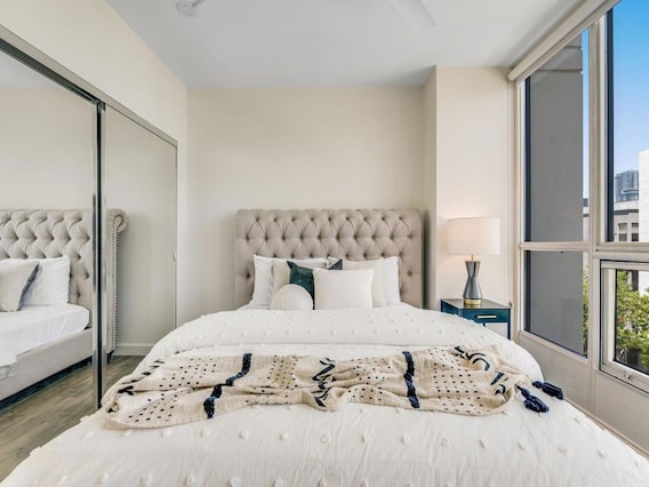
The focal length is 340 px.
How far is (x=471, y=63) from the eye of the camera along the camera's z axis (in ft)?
9.24

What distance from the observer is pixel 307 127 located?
10.5 feet

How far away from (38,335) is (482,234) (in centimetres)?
276

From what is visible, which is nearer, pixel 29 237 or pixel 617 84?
pixel 29 237

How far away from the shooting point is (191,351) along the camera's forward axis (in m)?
1.72

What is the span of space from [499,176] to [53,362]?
3343mm

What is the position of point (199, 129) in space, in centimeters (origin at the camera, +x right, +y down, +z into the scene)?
(-121, -110, 326)

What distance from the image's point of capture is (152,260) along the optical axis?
265 cm

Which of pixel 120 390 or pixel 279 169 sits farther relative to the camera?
pixel 279 169

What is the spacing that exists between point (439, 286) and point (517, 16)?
2.02 m

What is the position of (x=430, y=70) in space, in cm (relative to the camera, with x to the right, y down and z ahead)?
(92, -151, 292)

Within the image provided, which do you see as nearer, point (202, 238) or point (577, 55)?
point (577, 55)

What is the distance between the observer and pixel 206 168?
10.7ft

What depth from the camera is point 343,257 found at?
9.94 ft

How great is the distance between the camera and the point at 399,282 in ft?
9.88

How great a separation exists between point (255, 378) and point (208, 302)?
7.02 feet

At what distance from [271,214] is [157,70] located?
146 cm

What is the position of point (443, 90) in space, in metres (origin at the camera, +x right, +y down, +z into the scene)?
(1.02, -1.31, 2.86)

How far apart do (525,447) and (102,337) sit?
2217 mm

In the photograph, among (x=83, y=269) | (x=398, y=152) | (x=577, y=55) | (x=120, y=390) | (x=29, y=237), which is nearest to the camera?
(x=120, y=390)

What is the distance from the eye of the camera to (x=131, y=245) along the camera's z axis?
2.37 metres

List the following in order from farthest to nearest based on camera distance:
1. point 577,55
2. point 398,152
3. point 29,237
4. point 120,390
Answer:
point 398,152 → point 577,55 → point 29,237 → point 120,390

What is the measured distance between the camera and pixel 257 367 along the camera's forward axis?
142 cm
